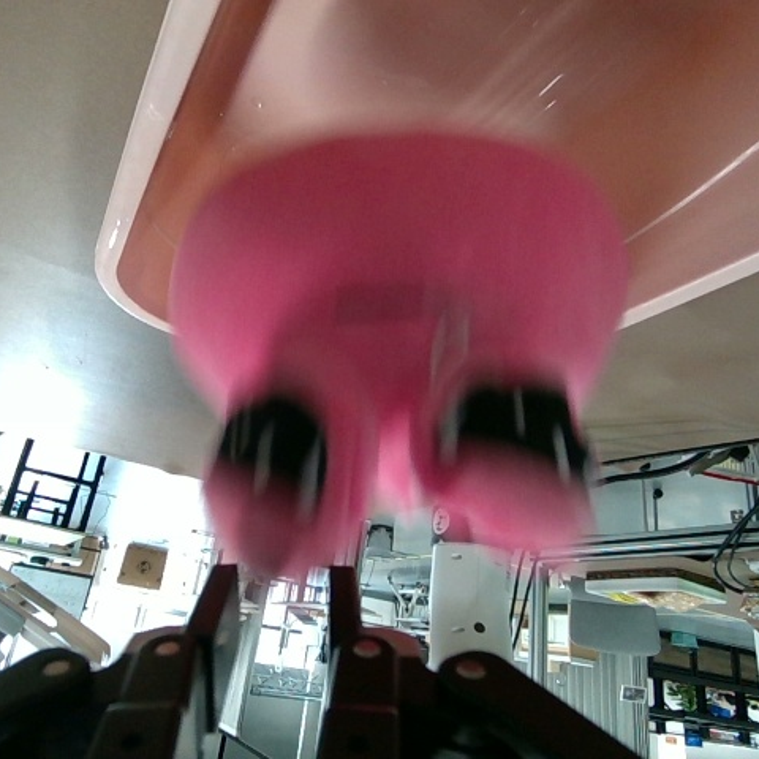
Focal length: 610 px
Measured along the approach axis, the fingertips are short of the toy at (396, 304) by 5.5 cm.
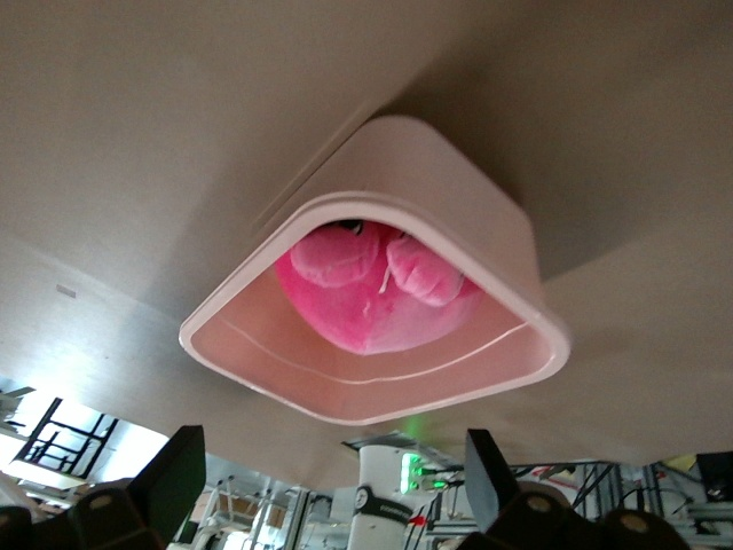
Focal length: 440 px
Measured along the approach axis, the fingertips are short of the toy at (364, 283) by 19.5 cm.
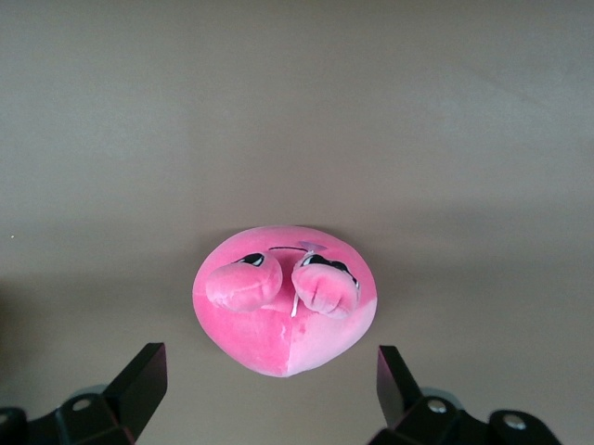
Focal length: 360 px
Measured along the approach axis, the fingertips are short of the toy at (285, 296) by 12.5 cm.
